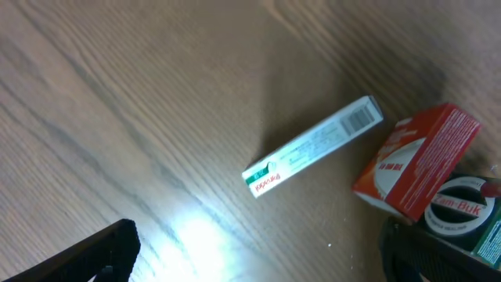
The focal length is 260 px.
Projected onto the approach axis, the distance from the fingertips to the white-green box located at (314, 146) comes to 110 mm.
To be level with the red box located at (417, 160), the gripper must still advance 84 mm.
